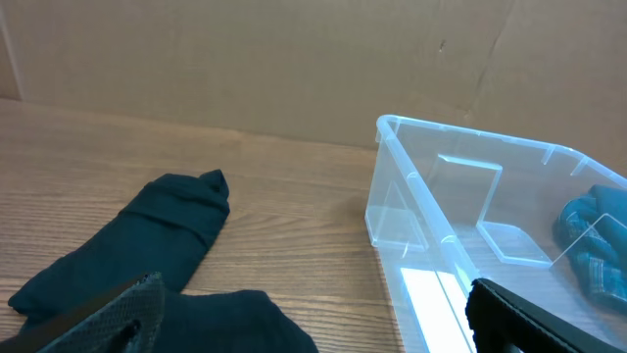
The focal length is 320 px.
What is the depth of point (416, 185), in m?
0.243
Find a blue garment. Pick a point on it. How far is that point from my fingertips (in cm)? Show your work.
Where the fingertips would meet: pixel (311, 290), depth ≈ 9.5 cm
Blue garment: pixel (598, 254), depth ≈ 38.0 cm
Forward = object depth − fingertip depth = 38.0 − 9.5 = 28.5 cm
Right of the fingertips ≈ 34.3 cm
Down from the fingertips ≈ 5.9 cm
Total distance = √(forward² + right² + down²) = √(28.5² + 34.3² + 5.9²) = 45.0 cm
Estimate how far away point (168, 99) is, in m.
0.575
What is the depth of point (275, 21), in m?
0.527
